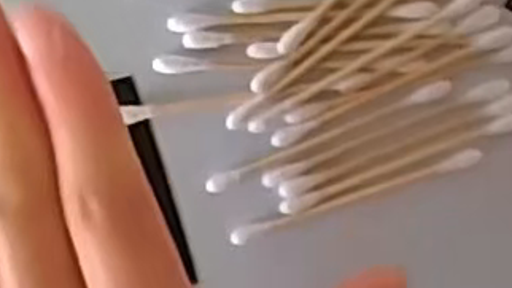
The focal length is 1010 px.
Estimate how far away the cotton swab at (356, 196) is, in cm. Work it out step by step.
Opposite edges: (229, 235), (480, 149)
Physical size ≈ 7.3 cm
Size in the image = √((480 − 229)² + (235 − 149)²) = 265 px
Distance from the camera = focal length × physical size ÷ size in the image = 1010 × 7.3 ÷ 265 = 27.8 cm
